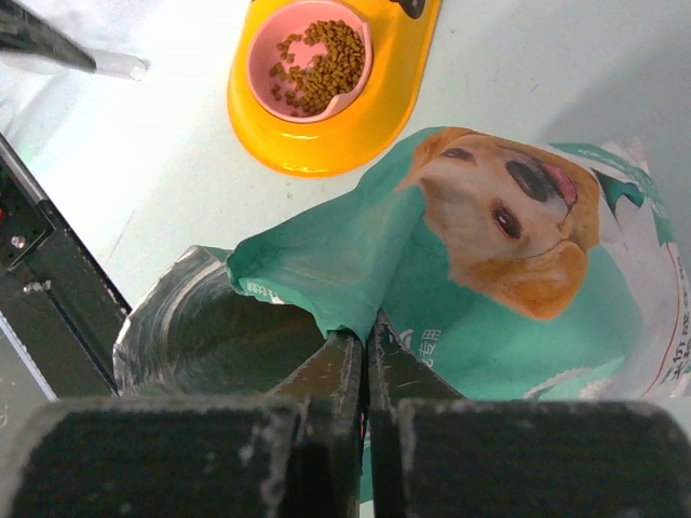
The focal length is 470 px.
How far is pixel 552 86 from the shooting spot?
0.452m

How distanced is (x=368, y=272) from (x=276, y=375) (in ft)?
0.222

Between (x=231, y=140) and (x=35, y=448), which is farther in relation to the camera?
(x=231, y=140)

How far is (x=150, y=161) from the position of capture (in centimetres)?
53.8

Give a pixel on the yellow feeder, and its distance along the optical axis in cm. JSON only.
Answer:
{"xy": [337, 146], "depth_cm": 46.6}

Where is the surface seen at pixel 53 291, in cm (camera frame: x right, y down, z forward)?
(-33.2, 3.8, 54.0)

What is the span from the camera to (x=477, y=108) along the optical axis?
465 mm

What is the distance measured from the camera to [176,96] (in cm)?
54.2

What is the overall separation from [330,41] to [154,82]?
22.0 cm

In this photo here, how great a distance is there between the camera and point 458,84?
473 millimetres

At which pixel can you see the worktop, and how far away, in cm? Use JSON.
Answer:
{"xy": [174, 162], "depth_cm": 53.2}

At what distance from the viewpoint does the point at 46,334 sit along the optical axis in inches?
20.96

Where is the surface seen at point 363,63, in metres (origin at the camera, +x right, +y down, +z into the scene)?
(0.018, -0.195, 0.461)

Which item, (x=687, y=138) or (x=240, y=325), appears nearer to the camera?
(x=240, y=325)

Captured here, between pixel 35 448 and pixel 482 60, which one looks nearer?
pixel 35 448

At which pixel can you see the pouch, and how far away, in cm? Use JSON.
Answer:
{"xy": [466, 325], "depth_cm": 16.5}

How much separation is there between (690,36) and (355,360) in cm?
52.6

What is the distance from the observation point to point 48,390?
52.4cm

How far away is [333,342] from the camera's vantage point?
11.1 centimetres

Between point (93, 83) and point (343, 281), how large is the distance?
57.2 cm
